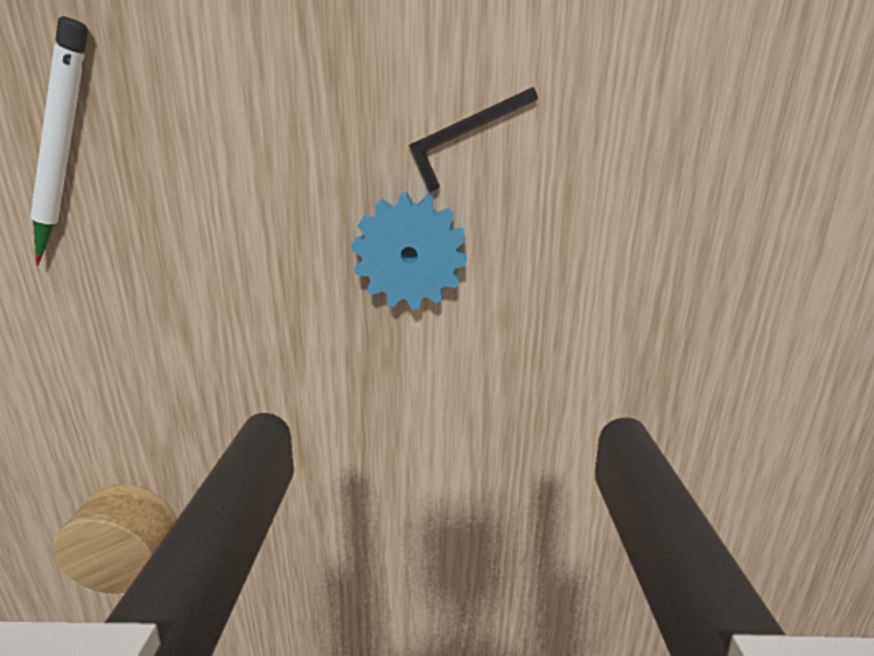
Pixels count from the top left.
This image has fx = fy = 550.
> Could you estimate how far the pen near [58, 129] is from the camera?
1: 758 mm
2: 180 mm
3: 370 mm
2
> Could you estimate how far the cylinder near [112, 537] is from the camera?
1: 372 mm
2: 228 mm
2
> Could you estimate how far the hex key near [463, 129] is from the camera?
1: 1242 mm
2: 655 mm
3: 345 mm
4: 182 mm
4
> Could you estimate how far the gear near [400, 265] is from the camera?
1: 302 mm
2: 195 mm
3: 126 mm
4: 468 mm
2
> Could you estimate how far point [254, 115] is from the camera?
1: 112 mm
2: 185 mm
2
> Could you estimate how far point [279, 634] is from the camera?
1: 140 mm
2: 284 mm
2
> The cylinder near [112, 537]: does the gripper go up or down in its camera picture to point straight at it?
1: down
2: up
1
